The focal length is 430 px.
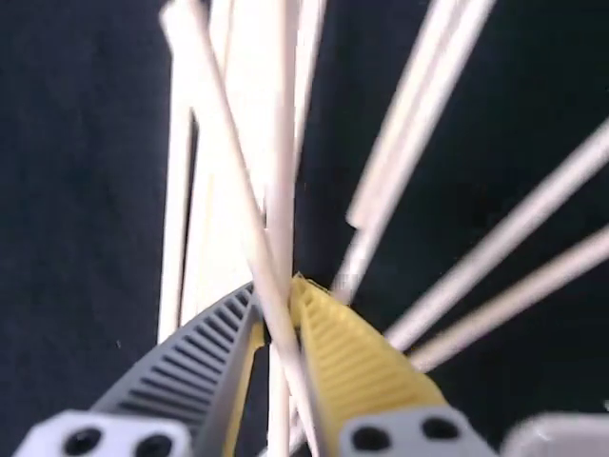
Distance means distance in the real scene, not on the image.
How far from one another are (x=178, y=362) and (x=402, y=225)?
82mm

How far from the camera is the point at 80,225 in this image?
144 millimetres

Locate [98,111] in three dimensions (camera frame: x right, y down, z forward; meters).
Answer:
(-0.058, -0.033, 0.129)

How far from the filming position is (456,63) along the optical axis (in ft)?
0.394

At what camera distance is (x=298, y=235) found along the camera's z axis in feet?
0.470

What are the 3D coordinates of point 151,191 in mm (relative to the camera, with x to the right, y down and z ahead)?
(-46, -10, 139)

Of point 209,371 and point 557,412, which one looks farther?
point 557,412

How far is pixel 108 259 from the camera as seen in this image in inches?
5.81

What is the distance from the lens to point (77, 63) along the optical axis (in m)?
0.124

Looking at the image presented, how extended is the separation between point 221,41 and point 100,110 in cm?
4.2

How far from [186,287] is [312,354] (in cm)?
6.8

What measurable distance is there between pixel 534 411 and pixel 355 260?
0.098 metres

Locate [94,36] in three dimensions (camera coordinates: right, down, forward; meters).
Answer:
(-0.055, -0.052, 0.121)

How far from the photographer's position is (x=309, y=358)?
9.8cm

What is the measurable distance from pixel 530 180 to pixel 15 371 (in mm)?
197

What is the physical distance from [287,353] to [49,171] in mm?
94

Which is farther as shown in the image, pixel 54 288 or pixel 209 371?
pixel 54 288

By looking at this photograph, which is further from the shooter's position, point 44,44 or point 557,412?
point 557,412

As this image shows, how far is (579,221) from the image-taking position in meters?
0.138

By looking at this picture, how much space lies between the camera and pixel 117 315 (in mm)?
156

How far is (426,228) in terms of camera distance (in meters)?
0.141
